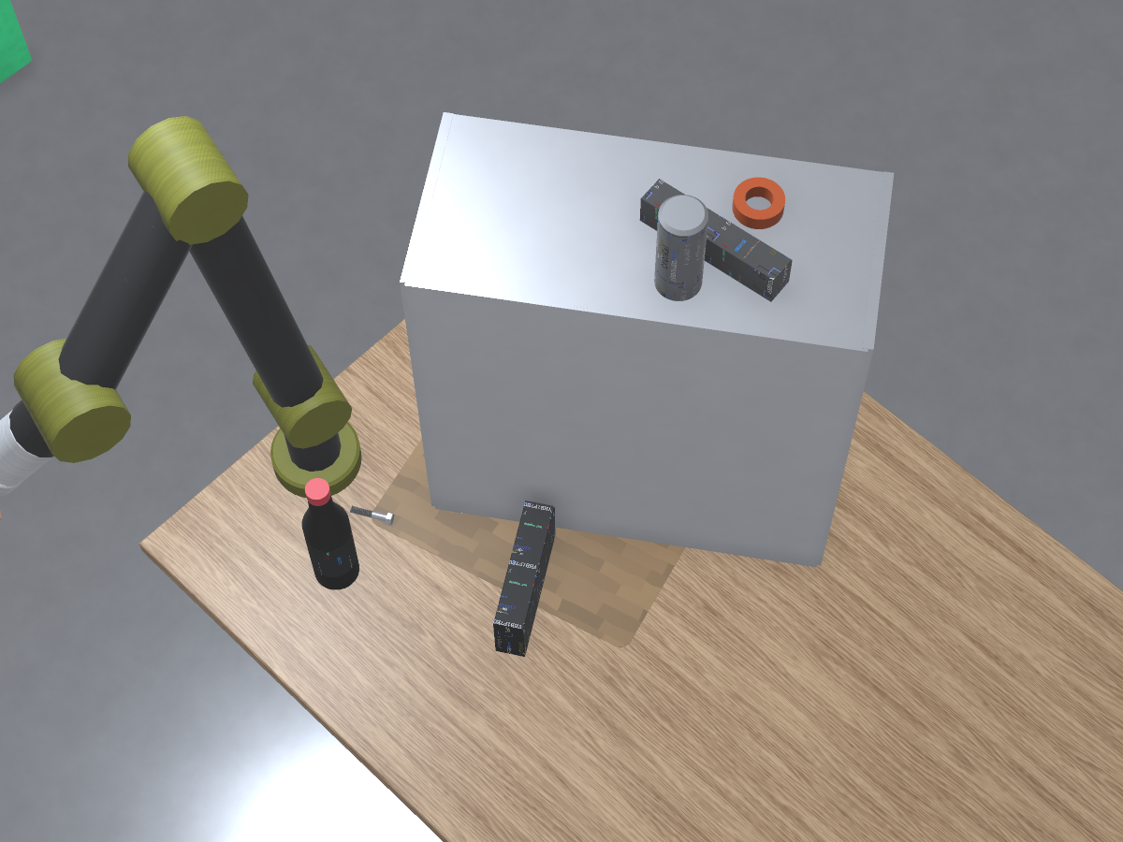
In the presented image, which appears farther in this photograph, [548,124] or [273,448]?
[548,124]

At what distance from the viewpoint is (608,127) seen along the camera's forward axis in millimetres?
4103

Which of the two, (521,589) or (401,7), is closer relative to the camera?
(521,589)

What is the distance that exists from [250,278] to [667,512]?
25.67 inches

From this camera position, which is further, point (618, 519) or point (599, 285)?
point (618, 519)

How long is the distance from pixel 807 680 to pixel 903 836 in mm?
233

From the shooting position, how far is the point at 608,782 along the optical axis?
2507 millimetres

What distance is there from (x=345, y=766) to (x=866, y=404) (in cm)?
119.9

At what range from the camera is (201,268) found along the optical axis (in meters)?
2.233

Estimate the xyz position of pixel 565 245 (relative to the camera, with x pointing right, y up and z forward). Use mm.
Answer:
(5, 197, 2248)

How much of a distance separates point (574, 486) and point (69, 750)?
1325 millimetres

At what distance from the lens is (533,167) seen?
230.1 cm

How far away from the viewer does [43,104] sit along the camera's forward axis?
4.145 meters

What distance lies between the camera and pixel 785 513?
99.72 inches

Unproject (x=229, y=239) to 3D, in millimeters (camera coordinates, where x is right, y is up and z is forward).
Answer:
(-362, 197, 2181)

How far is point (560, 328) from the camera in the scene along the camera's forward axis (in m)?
2.245

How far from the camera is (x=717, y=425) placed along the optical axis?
93.33 inches
